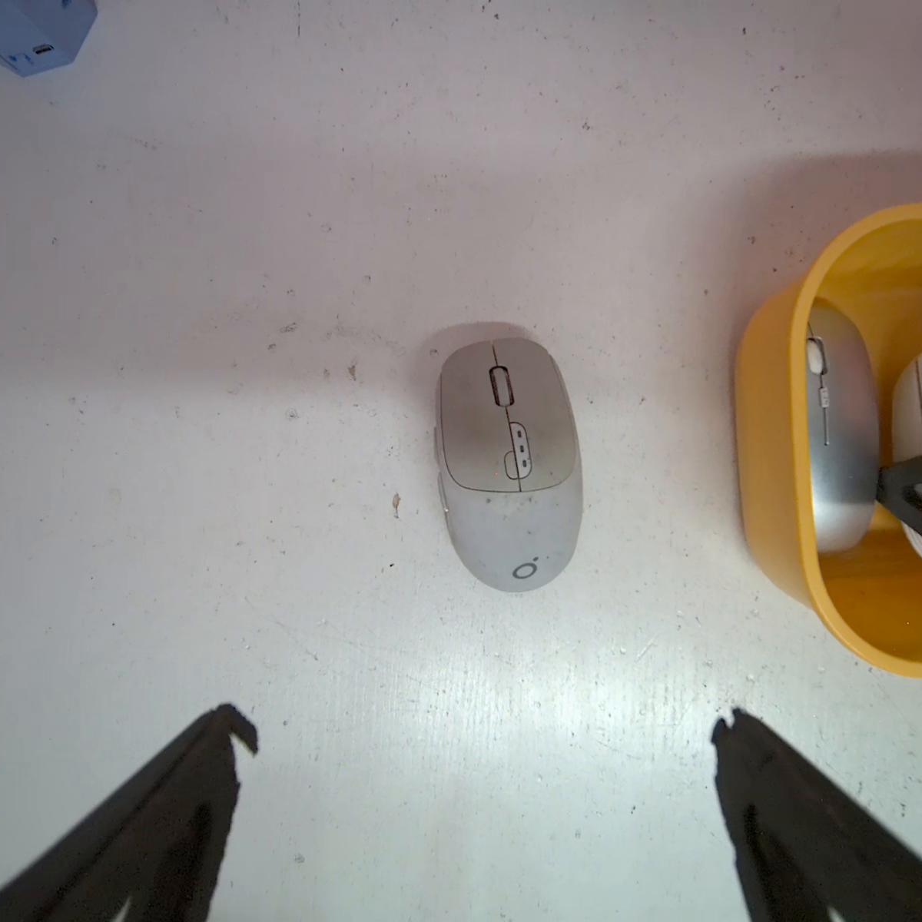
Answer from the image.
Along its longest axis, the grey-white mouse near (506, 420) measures 0.107 meters.
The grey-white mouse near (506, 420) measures 0.060 meters across.
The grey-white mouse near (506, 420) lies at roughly 0.219 meters from the camera.
